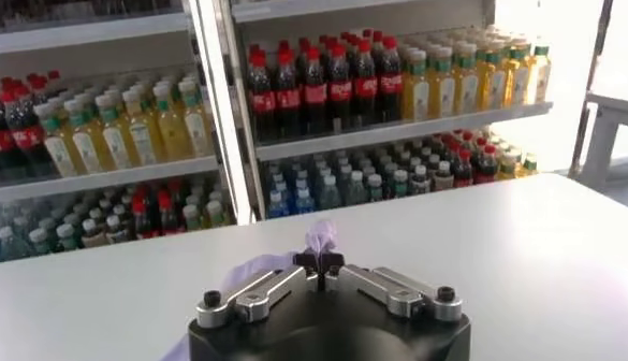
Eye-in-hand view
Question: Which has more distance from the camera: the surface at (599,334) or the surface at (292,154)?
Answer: the surface at (292,154)

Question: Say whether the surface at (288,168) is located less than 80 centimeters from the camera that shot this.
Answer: no

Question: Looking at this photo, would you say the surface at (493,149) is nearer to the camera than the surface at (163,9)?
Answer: no

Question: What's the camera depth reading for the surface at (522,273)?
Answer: around 33.5 centimeters

